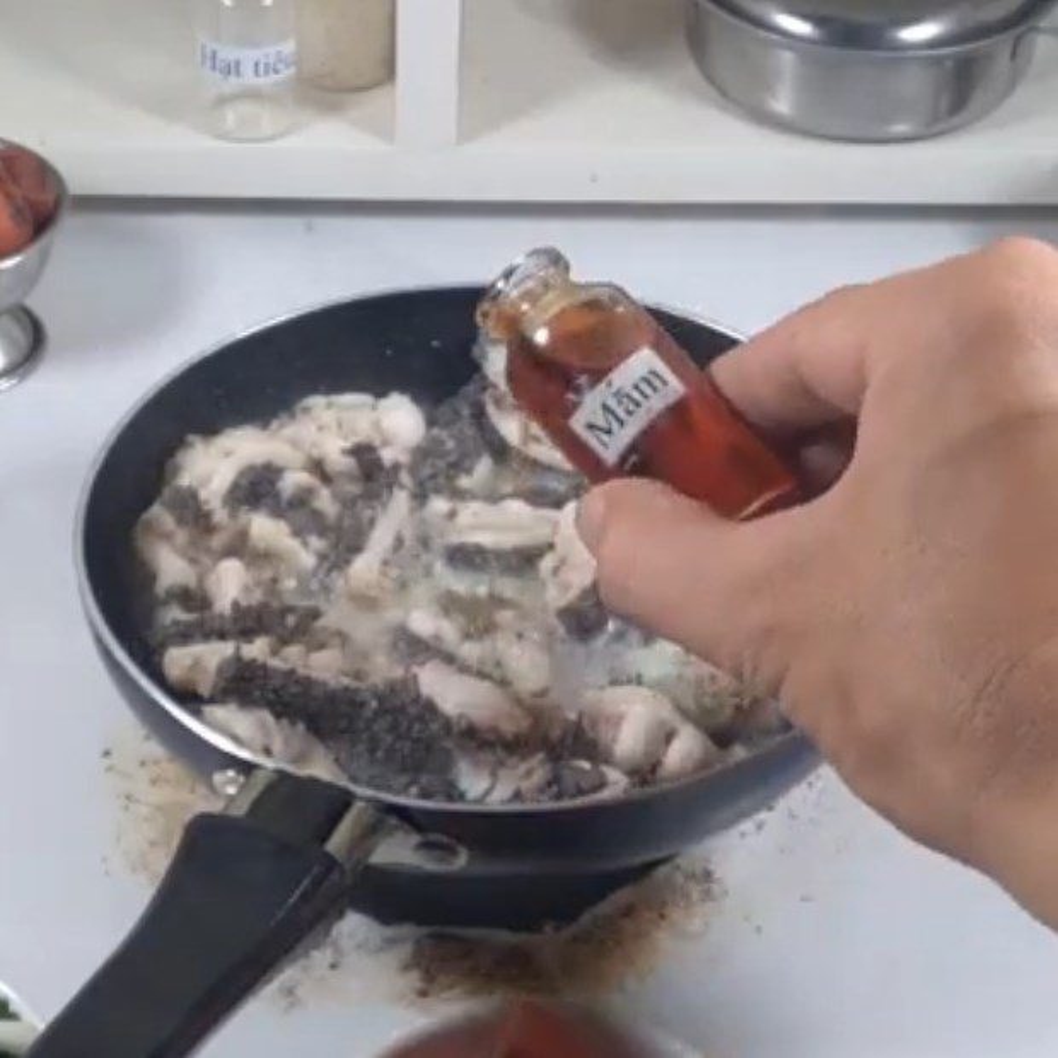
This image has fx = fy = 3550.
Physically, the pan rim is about 0.142 metres in length.
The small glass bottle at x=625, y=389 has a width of 0.029 metres.
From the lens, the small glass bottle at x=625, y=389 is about 0.641 metres away.
